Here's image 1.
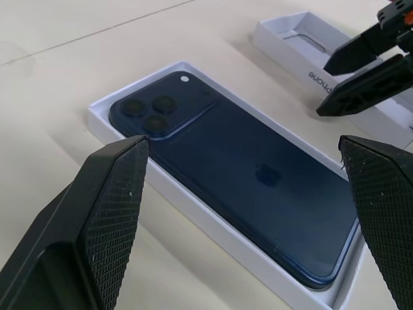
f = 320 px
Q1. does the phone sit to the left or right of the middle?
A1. right

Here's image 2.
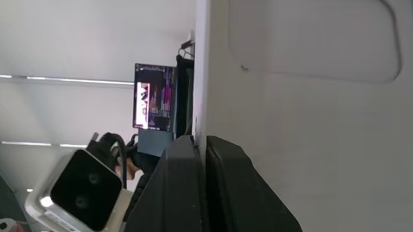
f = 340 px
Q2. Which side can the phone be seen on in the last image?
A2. left

